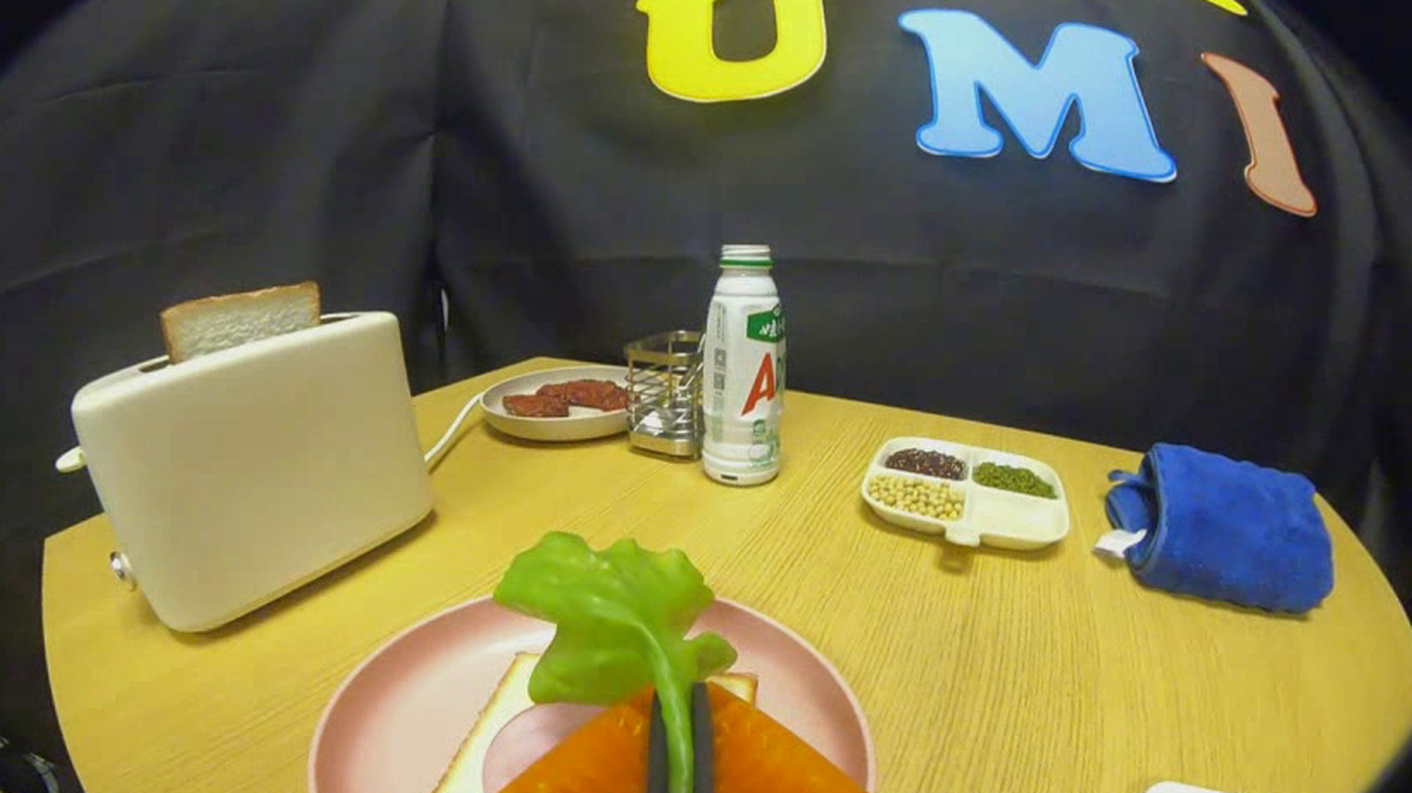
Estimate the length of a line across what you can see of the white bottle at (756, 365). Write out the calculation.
True span ≈ 5.8 cm
Edges: (700, 363), (787, 367)
Apparent span = sqrt((787 - 700)^2 + (367 - 363)^2) = 87 px
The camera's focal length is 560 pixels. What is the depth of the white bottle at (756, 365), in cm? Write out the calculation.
Distance from the camera = focal length * true span / apparent span = 560 * 5.8 / 87 = 37.3 cm
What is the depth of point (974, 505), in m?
0.33
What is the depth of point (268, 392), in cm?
21.8
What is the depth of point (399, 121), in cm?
63.0
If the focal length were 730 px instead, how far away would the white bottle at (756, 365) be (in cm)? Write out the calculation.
Distance from the camera = focal length * true span / apparent span = 730 * 5.8 / 87 = 48.7 cm
